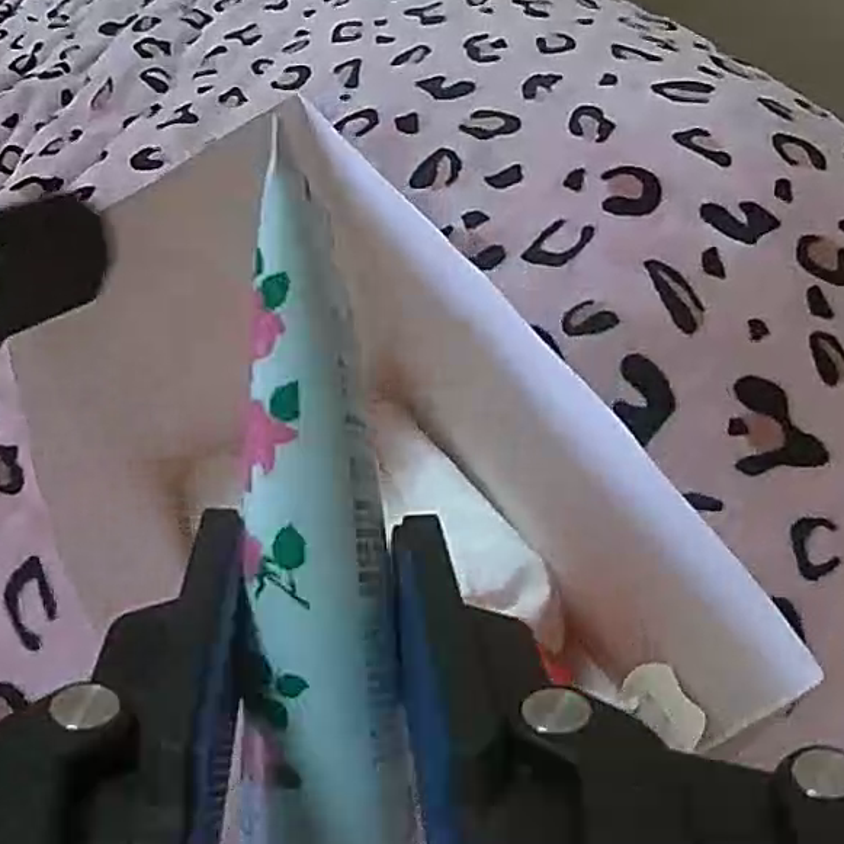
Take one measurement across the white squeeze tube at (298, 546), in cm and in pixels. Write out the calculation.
Physical size ≈ 1.7 cm
Opposite edges: (243, 546), (387, 546)
Size in the image = 387 − 243 = 144 px
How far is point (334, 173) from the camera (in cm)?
24.9
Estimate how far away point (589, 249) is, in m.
0.421
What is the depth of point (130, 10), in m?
0.843
